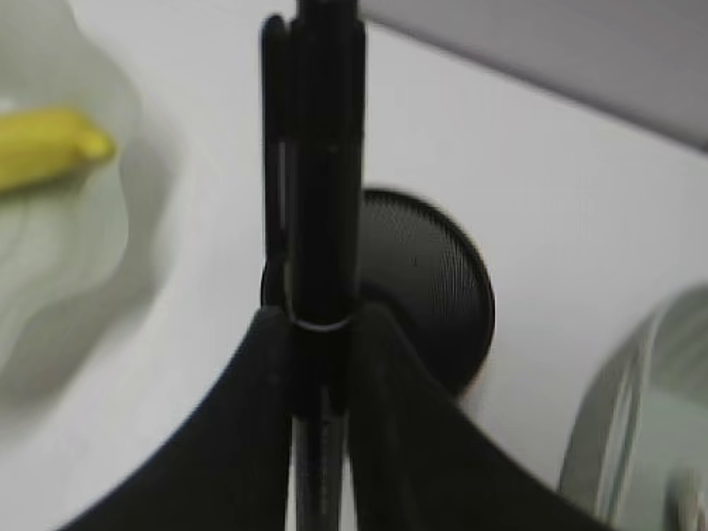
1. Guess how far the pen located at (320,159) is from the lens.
It's 89 mm away.
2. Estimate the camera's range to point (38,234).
Approximately 318 mm.
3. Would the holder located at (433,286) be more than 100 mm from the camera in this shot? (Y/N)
Y.
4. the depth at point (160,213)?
It's about 333 mm away.
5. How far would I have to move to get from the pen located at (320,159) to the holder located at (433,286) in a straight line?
They're about 157 mm apart.
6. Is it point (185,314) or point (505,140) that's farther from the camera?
That's point (505,140).
